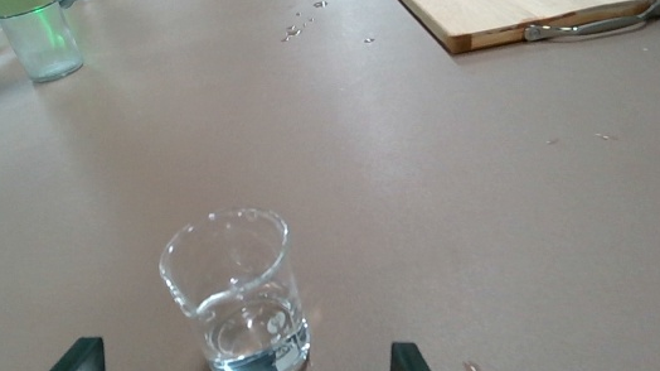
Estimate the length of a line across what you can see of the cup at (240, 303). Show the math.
Actual size ≈ 4.3 cm
Opposite edges: (194, 328), (293, 276)
Size in pixels = √((293 - 194)² + (328 - 276)²) = 112 px
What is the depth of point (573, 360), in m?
0.175
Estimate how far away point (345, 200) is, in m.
0.281
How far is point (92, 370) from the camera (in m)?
0.140
